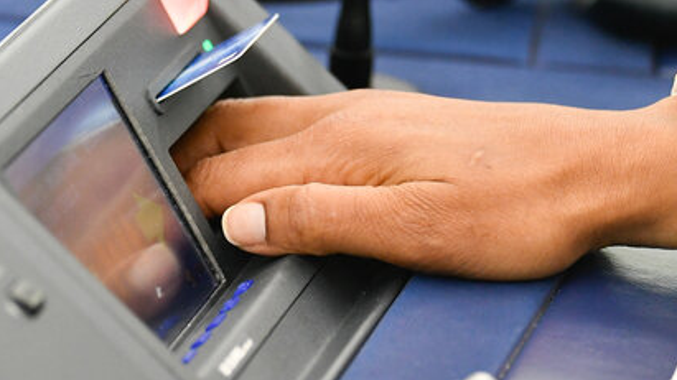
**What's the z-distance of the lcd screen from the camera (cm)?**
89.6 centimetres

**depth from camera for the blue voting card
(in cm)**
94.6 centimetres

